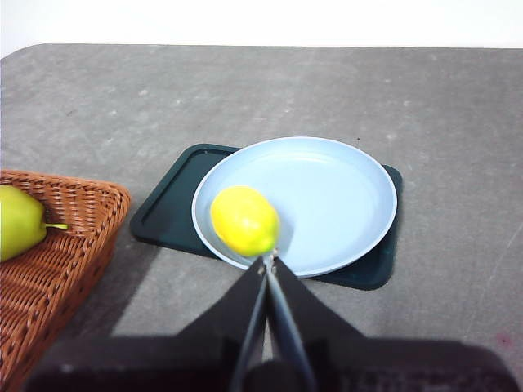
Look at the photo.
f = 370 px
The lemon at [243, 220] measures 70 mm across.
The distance from the camera to the lemon at [243, 220] is 306 mm.
The segment joining the lemon at [243, 220] and the plate at [327, 195] has a length of 117 mm.
Looking through the camera, the plate at [327, 195] is about 387 mm away.
